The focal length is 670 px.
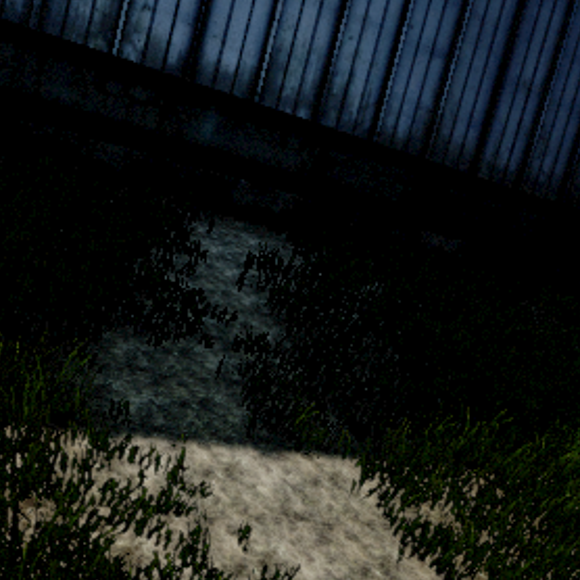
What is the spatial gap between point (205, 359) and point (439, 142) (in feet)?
34.0

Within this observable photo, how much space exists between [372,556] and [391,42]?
12.2 metres

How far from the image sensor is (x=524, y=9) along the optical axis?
15654mm

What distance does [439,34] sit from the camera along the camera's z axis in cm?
1503

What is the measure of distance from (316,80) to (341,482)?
10.2 meters

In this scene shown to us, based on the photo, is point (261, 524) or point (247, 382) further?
point (247, 382)

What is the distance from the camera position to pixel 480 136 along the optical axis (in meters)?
16.0

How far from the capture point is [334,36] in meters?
14.1

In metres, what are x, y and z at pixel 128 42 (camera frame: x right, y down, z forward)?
(-3.05, -4.62, 12.48)

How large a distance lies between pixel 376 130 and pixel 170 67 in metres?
4.68

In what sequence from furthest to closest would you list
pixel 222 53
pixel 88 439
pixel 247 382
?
pixel 222 53
pixel 247 382
pixel 88 439

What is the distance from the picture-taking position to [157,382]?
250 inches

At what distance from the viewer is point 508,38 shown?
1577 centimetres

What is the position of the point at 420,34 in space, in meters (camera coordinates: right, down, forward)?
(2.85, -5.62, 14.85)

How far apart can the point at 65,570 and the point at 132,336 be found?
144 inches

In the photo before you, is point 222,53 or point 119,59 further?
point 222,53

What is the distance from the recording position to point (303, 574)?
4621mm

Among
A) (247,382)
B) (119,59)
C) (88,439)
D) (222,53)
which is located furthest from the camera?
(222,53)

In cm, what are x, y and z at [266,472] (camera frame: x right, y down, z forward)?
(-21, 154, 560)

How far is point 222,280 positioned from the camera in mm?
9713

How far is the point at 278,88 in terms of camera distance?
13.8m

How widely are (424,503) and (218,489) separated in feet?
6.56
